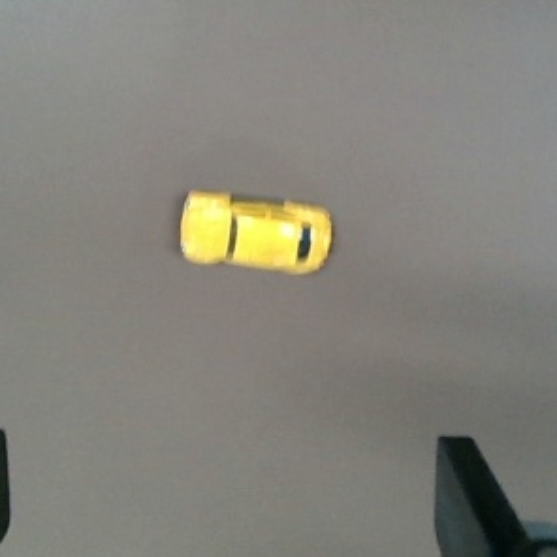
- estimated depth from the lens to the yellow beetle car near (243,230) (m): 0.493
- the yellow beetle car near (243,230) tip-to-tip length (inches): 4.1
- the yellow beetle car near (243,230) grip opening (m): 0.049
